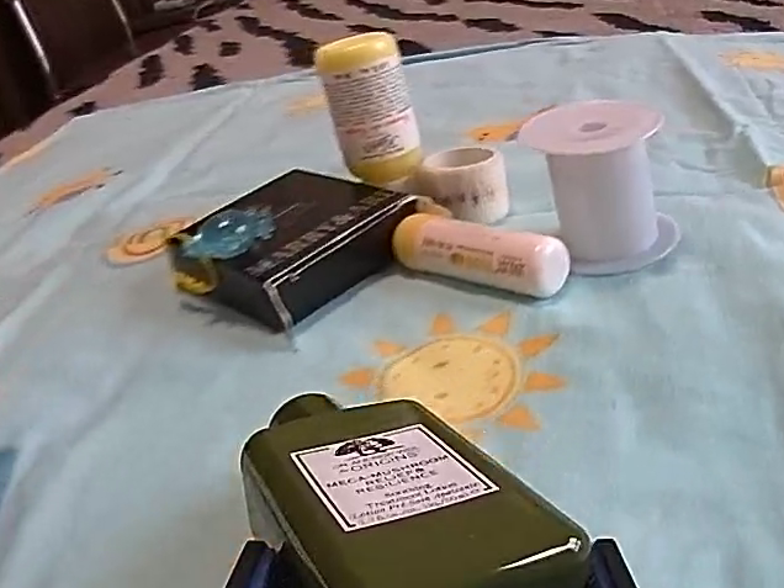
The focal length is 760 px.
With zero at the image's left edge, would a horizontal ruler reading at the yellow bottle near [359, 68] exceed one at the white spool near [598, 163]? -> no
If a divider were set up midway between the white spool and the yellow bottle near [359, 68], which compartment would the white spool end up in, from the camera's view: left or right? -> right
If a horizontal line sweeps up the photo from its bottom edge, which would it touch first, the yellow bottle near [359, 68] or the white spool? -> the white spool
